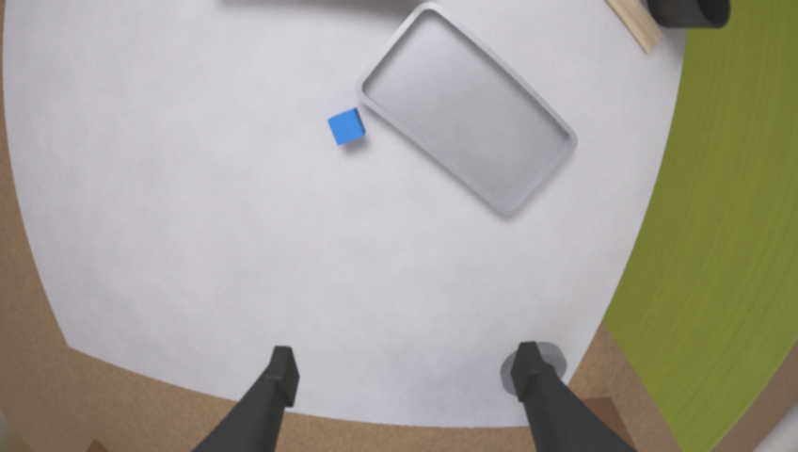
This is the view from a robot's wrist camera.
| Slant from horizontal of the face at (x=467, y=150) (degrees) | 0 |
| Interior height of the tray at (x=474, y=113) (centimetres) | 1.5 |
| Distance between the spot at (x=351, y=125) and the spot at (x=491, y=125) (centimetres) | 12.4 |
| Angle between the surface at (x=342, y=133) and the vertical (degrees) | 90 |
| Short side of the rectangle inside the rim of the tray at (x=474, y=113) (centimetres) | 9.2 |
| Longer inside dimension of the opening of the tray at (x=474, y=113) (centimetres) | 17.7 |
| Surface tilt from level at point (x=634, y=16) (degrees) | 0 |
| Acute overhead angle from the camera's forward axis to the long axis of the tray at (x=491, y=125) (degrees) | 52 |
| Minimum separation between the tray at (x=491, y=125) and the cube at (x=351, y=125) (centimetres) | 0.9 |
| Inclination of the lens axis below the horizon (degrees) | 66 |
